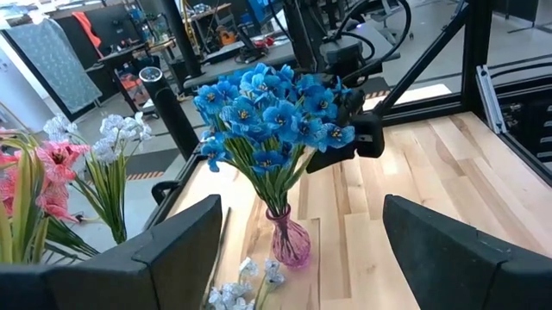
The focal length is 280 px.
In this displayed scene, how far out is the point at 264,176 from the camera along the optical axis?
1.014 feet

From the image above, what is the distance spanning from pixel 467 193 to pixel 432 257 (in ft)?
1.560

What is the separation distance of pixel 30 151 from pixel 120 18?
4.086m

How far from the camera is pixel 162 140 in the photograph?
327.8cm

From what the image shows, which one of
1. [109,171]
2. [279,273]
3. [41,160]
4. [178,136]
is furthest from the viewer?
[178,136]

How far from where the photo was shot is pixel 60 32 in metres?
4.525

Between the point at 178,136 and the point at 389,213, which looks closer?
the point at 389,213

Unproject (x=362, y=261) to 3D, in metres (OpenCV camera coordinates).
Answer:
(0.126, 0.156, 0.418)

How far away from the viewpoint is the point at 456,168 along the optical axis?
0.520m

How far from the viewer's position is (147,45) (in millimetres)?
3573

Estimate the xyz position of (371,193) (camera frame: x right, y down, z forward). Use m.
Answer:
(0.176, 0.068, 0.530)

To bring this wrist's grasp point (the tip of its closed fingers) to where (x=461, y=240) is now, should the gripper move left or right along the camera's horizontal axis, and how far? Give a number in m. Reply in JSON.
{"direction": "right", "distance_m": 0.035}

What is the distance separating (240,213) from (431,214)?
1.725 ft

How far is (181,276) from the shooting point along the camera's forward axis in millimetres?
72

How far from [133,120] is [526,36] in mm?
4033

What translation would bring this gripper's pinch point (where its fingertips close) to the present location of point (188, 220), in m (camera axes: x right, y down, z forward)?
(-0.036, -0.001, -0.029)

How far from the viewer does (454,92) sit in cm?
69.1

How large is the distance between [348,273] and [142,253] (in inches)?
15.74

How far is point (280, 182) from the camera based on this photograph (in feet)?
1.042

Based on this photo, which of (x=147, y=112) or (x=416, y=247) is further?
(x=147, y=112)

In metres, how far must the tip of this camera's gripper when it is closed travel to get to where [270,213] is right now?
0.288

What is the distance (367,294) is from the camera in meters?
0.375

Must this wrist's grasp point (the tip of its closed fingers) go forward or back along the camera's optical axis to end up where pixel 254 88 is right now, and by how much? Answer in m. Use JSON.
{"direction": "forward", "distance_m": 0.159}

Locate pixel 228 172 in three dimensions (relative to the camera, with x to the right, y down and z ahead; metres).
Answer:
(-0.129, 0.039, 0.732)

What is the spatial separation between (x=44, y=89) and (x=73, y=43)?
893mm

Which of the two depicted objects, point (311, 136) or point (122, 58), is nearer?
point (311, 136)

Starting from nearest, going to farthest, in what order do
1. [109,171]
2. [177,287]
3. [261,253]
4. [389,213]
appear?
[177,287]
[389,213]
[109,171]
[261,253]
